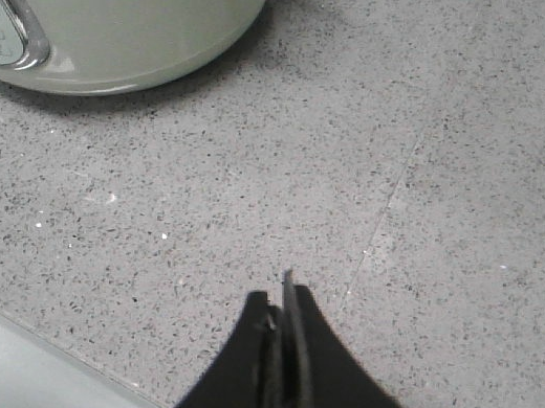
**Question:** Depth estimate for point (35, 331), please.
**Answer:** Roughly 275 millimeters.

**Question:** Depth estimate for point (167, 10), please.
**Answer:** Roughly 287 millimeters.

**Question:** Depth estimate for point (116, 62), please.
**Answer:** Roughly 301 millimeters.

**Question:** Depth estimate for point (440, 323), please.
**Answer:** Roughly 281 millimeters.

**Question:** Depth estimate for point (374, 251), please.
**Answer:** Roughly 300 millimeters.

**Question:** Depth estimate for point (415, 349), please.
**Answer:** Roughly 275 millimeters.

